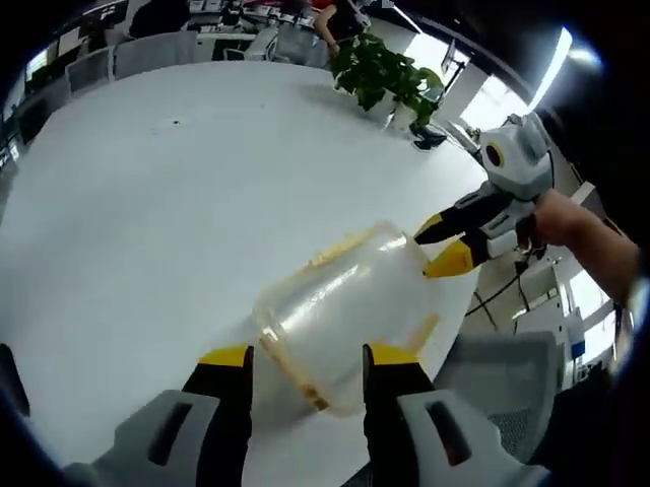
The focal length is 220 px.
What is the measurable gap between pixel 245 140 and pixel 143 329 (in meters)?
0.321

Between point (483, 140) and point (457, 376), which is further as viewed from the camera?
point (457, 376)

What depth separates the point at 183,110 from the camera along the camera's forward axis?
325 millimetres

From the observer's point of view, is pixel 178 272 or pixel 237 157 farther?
pixel 237 157

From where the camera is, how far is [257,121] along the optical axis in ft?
1.222

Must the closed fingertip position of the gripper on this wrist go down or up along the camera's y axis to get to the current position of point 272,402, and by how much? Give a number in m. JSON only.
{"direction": "down", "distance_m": 0.090}

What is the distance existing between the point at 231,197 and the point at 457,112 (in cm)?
477.0

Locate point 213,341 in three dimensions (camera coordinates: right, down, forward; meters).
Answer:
(-0.095, 0.086, 0.165)

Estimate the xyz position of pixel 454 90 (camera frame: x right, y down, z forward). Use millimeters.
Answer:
(2618, -2998, 2697)

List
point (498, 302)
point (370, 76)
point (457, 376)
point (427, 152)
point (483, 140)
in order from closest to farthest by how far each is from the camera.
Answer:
point (483, 140) → point (457, 376) → point (370, 76) → point (427, 152) → point (498, 302)

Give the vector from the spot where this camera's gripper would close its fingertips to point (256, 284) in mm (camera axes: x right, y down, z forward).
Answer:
(-60, -12, 86)

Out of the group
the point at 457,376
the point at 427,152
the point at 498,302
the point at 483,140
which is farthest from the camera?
the point at 498,302

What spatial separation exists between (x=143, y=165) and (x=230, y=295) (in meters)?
0.246

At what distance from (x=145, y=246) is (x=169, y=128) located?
257 mm

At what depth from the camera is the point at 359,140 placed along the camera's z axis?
0.474 m

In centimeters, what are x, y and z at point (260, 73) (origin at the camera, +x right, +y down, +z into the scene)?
(-21.3, -63.3, 58.0)

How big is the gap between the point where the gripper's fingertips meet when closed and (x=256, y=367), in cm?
9.1

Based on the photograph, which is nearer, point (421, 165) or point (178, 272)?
point (178, 272)

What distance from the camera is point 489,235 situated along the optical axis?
0.149 meters

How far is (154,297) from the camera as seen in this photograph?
0.527 feet

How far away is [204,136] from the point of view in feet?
0.981

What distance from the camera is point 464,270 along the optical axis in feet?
0.546

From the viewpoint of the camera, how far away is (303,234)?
26.4 cm

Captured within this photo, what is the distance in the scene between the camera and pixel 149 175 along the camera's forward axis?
224 mm

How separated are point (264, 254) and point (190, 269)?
0.083m

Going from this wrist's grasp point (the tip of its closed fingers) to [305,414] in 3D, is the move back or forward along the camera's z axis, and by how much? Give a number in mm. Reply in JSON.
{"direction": "forward", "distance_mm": 31}

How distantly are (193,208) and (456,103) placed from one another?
478.3cm
